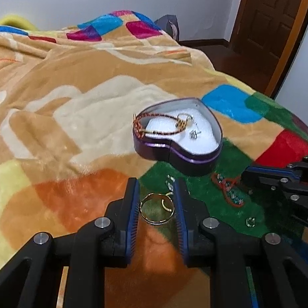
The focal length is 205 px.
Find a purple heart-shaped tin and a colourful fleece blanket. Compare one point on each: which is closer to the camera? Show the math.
Purple heart-shaped tin: at (147, 146), depth ≈ 21.7 cm
Colourful fleece blanket: at (41, 118), depth ≈ 24.8 cm
Compare the depths: 21.7 < 24.8
Answer: purple heart-shaped tin
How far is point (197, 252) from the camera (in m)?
0.07
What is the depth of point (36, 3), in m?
0.93
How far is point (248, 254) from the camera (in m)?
0.06
